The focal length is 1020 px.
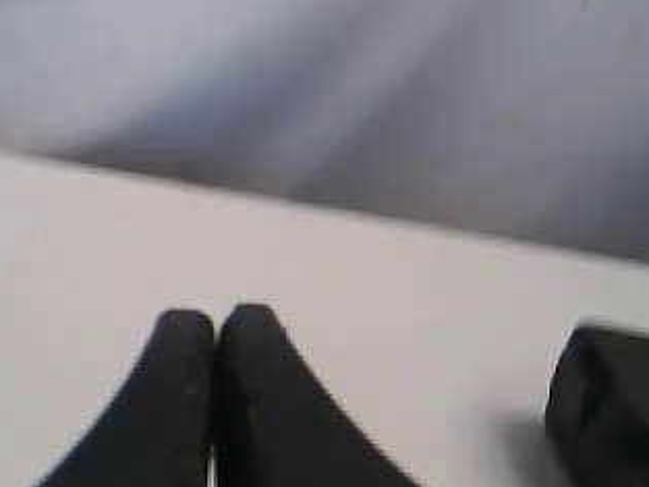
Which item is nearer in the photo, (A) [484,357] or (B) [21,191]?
(A) [484,357]

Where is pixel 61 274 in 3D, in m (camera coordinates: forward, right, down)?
(0.577, -0.151, 0.018)

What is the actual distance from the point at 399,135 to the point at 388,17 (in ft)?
0.362

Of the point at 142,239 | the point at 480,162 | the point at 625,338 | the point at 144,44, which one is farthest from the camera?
the point at 480,162

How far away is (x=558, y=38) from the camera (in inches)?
34.90

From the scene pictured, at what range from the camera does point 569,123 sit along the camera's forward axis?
921mm

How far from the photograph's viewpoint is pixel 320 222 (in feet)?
2.322

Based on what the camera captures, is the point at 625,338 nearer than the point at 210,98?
Yes

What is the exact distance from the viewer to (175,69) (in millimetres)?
848

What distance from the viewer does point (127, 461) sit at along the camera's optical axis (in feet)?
0.268

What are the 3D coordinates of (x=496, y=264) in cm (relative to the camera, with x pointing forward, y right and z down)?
(70.9, 11.4, 1.3)

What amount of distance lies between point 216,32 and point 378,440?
44.2 centimetres

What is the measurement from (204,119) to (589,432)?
0.476 meters

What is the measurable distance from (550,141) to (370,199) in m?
0.165

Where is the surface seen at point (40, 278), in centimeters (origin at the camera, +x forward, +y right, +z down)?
(56.8, -16.0, 2.1)

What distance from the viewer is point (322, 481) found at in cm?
8.1

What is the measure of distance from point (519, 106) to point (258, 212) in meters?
0.313

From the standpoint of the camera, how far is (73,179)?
69.0cm

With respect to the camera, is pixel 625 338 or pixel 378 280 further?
pixel 378 280

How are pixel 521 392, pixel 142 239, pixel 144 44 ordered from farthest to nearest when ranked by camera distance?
pixel 144 44, pixel 142 239, pixel 521 392

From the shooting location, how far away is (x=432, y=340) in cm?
60.2

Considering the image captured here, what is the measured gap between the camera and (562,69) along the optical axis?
89.9 cm

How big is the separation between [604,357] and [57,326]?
10.69 inches
